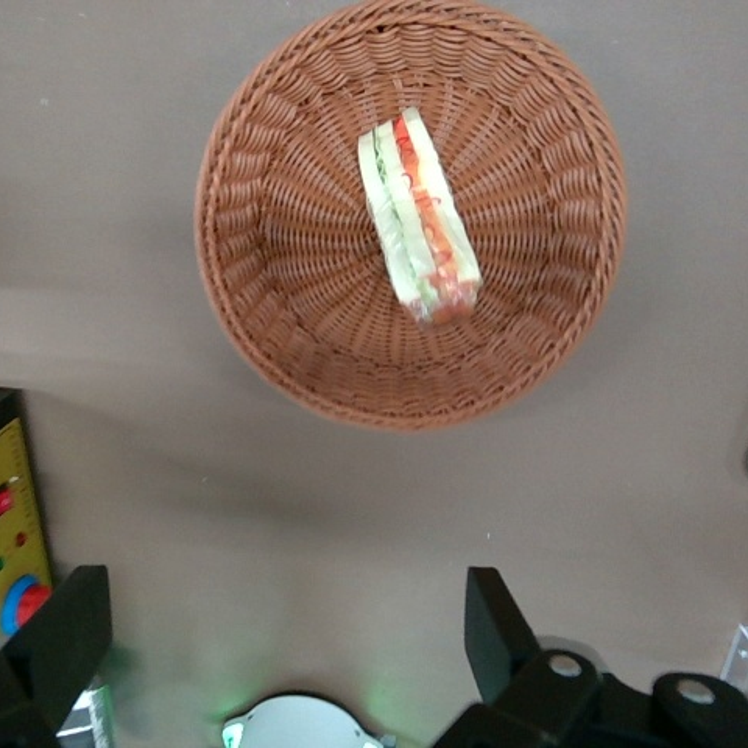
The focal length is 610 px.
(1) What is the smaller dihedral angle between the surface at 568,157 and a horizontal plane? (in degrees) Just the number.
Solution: 61
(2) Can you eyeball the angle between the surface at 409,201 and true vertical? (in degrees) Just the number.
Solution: 41
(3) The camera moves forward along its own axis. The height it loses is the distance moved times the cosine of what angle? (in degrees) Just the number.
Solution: 23
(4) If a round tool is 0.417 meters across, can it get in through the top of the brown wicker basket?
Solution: no
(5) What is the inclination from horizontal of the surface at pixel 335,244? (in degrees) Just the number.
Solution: 6
